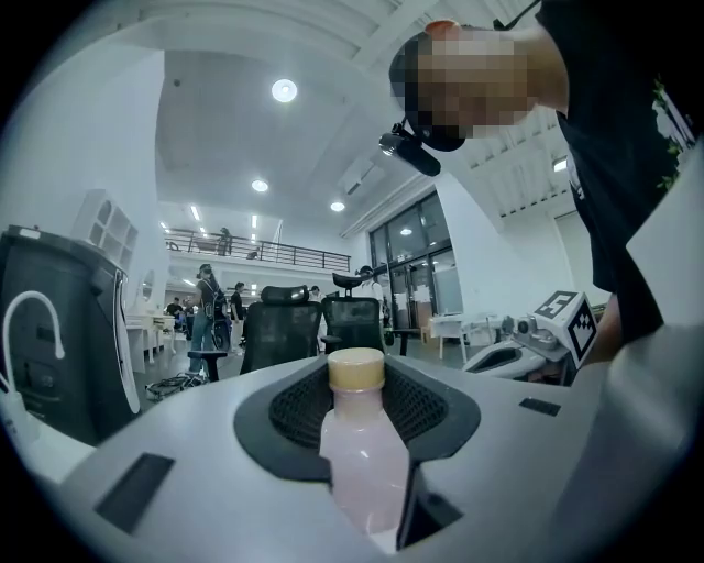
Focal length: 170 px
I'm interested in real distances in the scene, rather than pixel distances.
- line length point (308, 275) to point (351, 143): 15 ft
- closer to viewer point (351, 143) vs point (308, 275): Point (351, 143)
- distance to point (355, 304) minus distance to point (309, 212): -17 ft
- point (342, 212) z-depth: 22 ft
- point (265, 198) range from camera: 18 ft
